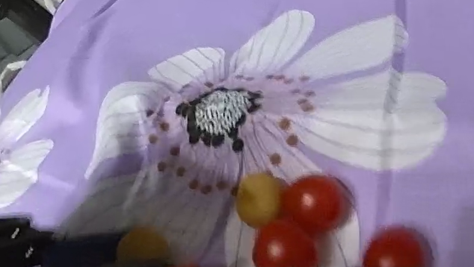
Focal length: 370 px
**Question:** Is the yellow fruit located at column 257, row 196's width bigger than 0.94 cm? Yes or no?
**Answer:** Yes.

